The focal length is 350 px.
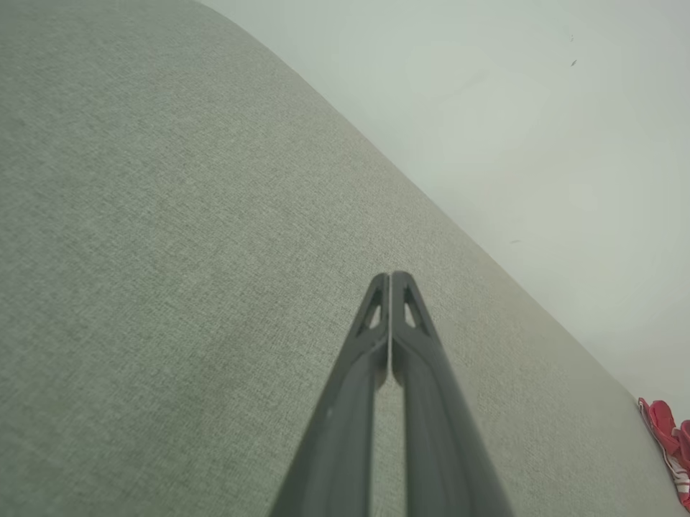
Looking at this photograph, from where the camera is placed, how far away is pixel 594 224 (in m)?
0.587

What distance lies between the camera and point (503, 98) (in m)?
0.536

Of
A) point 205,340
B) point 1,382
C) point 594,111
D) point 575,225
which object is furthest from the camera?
point 575,225

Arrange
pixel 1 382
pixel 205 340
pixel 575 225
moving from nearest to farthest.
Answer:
pixel 1 382
pixel 205 340
pixel 575 225

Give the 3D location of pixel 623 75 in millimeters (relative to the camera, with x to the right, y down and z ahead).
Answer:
(413, -275, 477)

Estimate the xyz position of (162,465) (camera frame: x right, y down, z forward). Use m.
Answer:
(-0.077, 0.088, 0.151)

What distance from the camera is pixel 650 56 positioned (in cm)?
45.7

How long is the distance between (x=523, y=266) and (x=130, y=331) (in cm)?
66.5

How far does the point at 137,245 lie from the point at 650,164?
27.78 inches

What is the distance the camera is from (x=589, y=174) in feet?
1.813

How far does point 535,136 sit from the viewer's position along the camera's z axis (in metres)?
0.548

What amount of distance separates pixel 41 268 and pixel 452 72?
0.563 meters

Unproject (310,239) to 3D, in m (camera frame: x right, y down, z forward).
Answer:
(-0.025, -0.014, 0.270)

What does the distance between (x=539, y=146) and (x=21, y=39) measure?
0.616 m

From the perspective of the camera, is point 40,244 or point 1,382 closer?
point 1,382

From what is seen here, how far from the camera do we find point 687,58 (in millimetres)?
443

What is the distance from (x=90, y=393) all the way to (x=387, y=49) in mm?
577

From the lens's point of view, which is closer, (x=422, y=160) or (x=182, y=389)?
(x=182, y=389)

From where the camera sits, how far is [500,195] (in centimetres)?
60.7

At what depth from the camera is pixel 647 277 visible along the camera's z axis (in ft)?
1.983

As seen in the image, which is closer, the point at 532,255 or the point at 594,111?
the point at 594,111

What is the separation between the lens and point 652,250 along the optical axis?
0.580 m

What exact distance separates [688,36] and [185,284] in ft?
2.286
